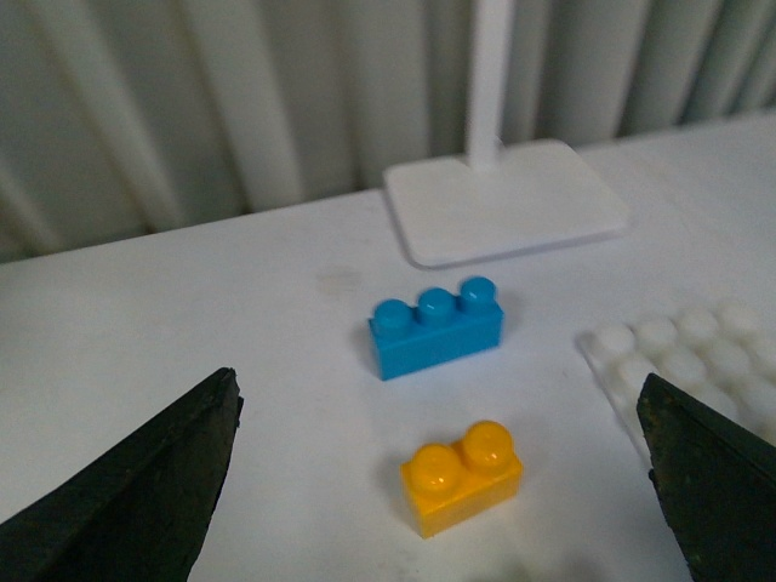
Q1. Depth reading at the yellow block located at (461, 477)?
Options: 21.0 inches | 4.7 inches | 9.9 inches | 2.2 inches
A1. 9.9 inches

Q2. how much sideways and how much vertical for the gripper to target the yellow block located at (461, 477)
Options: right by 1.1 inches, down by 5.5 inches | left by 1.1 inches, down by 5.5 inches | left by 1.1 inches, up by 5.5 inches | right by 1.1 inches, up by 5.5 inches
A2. right by 1.1 inches, down by 5.5 inches

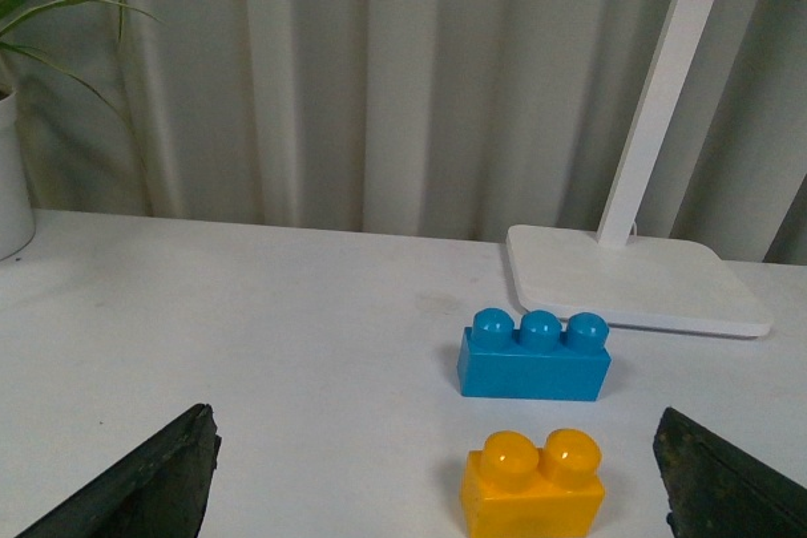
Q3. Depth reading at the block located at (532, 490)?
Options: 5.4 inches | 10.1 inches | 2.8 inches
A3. 10.1 inches

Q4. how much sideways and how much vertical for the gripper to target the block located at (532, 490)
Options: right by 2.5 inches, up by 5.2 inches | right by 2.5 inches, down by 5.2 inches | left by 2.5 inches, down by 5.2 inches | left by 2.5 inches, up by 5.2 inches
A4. right by 2.5 inches, down by 5.2 inches

